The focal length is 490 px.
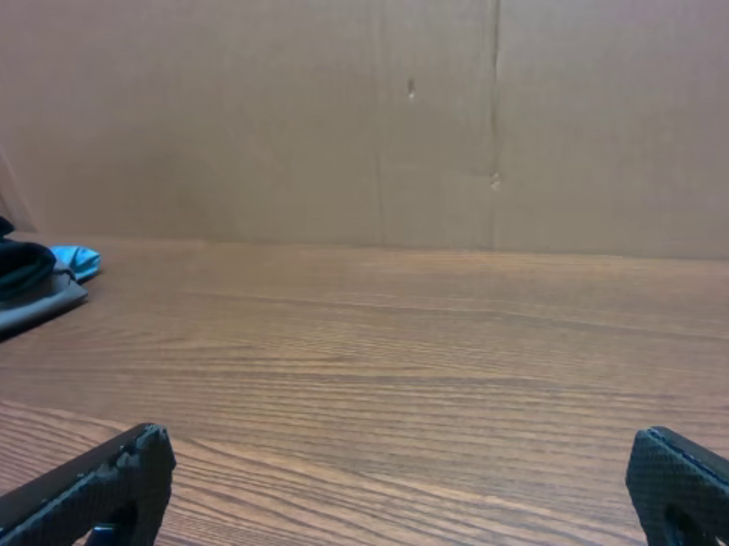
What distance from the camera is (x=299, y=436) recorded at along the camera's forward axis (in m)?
0.370

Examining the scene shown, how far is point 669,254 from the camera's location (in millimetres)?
554

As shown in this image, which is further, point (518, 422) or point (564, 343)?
point (564, 343)

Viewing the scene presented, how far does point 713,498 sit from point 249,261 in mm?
659

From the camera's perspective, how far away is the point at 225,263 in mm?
696

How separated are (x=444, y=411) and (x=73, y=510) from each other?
0.327 metres

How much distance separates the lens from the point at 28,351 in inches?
21.18

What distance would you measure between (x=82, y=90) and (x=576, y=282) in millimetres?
745

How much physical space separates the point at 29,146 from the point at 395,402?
31.41 inches

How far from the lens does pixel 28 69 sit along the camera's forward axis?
0.774 meters

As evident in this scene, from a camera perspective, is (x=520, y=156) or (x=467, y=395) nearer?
(x=467, y=395)

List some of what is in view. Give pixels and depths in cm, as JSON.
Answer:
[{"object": "cardboard wall", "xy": [495, 122], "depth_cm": 56.5}]

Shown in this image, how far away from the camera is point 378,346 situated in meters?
0.464

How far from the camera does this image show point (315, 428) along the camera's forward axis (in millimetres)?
375

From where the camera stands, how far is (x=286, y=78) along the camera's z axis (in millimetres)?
633

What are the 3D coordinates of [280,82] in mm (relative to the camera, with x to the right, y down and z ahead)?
(-106, -244, 638)

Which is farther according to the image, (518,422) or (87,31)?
(87,31)

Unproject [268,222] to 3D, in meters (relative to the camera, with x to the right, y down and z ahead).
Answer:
(-0.140, -0.075, 0.738)
